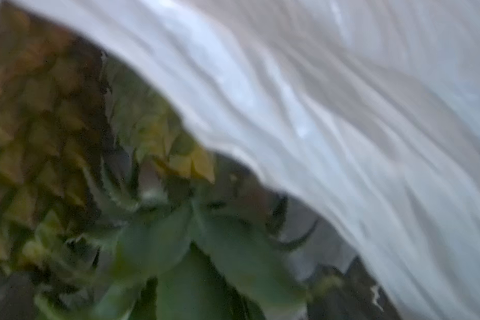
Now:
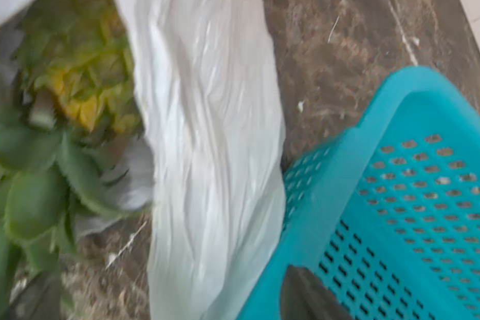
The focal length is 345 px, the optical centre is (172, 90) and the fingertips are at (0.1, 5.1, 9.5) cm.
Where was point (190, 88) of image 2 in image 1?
[313, 56]
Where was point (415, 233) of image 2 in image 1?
out of view
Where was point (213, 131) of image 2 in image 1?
[409, 104]
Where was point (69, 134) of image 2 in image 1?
[197, 198]
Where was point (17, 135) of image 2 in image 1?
[140, 228]
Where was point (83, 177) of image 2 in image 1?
[233, 252]
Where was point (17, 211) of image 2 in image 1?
out of view
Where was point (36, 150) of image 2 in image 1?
[157, 240]
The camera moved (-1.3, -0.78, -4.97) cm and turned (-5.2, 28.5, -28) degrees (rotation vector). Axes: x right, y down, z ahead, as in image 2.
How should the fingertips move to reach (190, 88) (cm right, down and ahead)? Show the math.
Match in image 1: (313, 56)
Lens distortion: small
With the camera's turn undone = (313, 56) rotated by (5.2, -28.5, 28) degrees = (148, 54)
Shift in x = 148 − 190 = -42 px
Pixels from centre = 148 − 172 = -24 px
Depth = (focal length × move right − pixels from centre × move ahead) ÷ shift = (345 × (-1.3) − (-24) × (-4.97)) ÷ (-42) = (-448.5 − 119.28) ÷ (-42) = -567.78 ÷ (-42) = 13.5 cm
Right of the camera = (x − centre x) × depth ÷ focal length = (190 − 172) × 13.5 ÷ 345 = 0.7 cm
Down from the camera = (y − centre y) × depth ÷ focal length = (88 − 90) × 13.5 ÷ 345 = -0.1 cm
Offset = (right, down, depth) − fingertips = (0.7, -0.1, 13.5) − (0.1, 5.1, 9.5) = (0.6, -5.2, 4.0) cm
Between the fingers? no
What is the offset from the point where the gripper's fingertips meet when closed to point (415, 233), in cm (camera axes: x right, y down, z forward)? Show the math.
Match in image 1: out of view, so can't triangulate
Estimated depth ≈ 25.5 cm
Right of the camera ≈ 18.0 cm
Down from the camera ≈ 9.9 cm
Offset = (right, down, depth) − fingertips = (18.0, 9.9, 25.5) − (0.1, 5.1, 9.5) = (17.9, 4.8, 16.0) cm
Between the fingers? no
